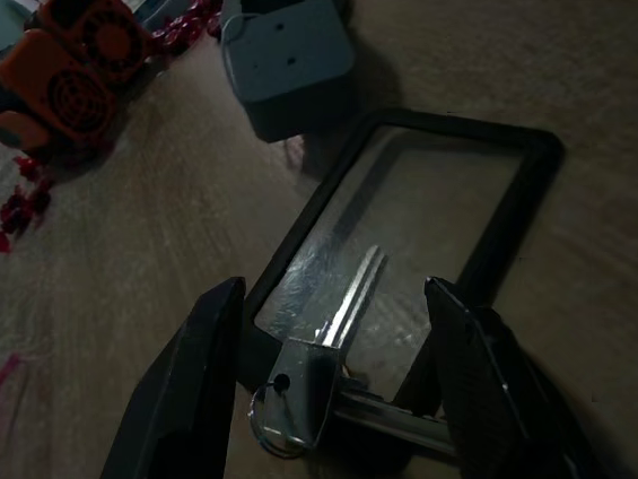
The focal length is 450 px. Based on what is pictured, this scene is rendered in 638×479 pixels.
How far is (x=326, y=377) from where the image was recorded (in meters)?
0.114

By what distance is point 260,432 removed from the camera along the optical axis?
124mm

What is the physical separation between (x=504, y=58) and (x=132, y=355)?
185 millimetres

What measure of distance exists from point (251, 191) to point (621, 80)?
0.140 metres

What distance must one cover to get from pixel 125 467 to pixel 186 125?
0.256 m

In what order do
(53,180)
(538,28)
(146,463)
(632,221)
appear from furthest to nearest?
1. (53,180)
2. (538,28)
3. (632,221)
4. (146,463)

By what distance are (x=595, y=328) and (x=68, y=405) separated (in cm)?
20.3

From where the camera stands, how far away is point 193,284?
0.626ft

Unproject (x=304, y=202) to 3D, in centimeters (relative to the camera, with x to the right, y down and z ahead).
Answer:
(-0.6, -1.5, 17.9)

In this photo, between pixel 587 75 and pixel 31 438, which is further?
pixel 31 438

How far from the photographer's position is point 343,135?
190 mm

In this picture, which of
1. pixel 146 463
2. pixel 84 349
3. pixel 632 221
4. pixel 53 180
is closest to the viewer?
pixel 146 463

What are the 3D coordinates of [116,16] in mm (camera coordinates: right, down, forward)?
(-170, -188, 373)

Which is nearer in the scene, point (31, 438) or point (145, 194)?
point (31, 438)

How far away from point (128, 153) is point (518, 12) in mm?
262

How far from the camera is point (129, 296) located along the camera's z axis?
0.215 m

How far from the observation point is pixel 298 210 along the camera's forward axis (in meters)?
0.178

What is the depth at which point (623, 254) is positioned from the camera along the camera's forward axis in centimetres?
10.6

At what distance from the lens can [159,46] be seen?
0.396m

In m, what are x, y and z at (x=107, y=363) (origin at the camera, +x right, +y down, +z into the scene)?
(-0.093, 0.054, 0.195)

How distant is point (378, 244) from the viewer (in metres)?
0.147

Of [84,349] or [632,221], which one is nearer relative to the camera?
[632,221]

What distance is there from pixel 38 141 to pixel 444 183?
1.130 feet
